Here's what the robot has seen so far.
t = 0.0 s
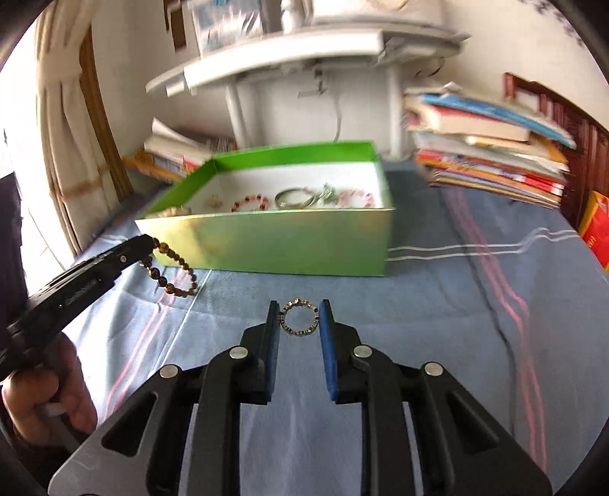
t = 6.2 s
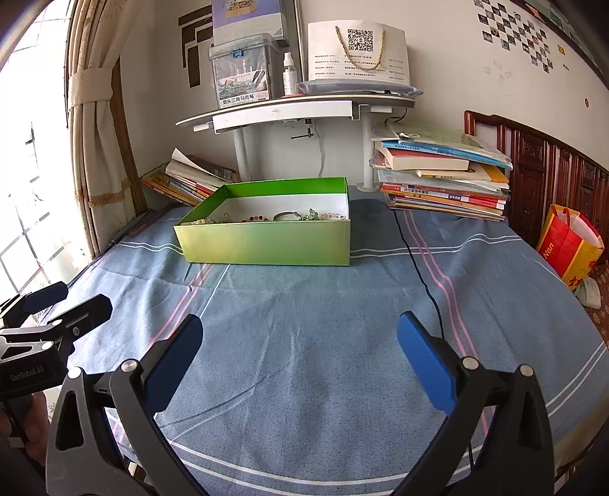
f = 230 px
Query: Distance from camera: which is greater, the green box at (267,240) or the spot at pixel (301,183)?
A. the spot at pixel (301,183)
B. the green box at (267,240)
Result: A. the spot at pixel (301,183)
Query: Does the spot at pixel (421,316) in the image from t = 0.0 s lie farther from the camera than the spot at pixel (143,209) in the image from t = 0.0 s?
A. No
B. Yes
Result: A. No
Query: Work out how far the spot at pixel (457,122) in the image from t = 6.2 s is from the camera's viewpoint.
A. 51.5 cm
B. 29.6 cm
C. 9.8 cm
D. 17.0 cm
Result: A. 51.5 cm
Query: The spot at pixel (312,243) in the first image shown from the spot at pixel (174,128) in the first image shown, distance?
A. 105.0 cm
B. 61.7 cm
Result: B. 61.7 cm
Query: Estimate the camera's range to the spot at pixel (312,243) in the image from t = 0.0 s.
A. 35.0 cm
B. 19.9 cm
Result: B. 19.9 cm
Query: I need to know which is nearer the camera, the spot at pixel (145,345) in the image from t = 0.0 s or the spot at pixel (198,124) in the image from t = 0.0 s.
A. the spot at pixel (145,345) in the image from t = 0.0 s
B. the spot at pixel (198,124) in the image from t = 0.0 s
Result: A. the spot at pixel (145,345) in the image from t = 0.0 s
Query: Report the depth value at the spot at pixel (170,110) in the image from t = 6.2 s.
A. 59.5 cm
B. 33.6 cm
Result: A. 59.5 cm
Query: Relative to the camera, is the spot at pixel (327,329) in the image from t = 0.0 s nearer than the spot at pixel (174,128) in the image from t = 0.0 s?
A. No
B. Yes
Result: B. Yes
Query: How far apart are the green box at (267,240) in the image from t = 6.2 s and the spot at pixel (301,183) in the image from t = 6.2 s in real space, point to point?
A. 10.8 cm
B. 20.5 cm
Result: B. 20.5 cm
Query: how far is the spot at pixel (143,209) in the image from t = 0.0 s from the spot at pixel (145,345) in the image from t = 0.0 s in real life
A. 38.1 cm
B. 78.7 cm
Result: A. 38.1 cm
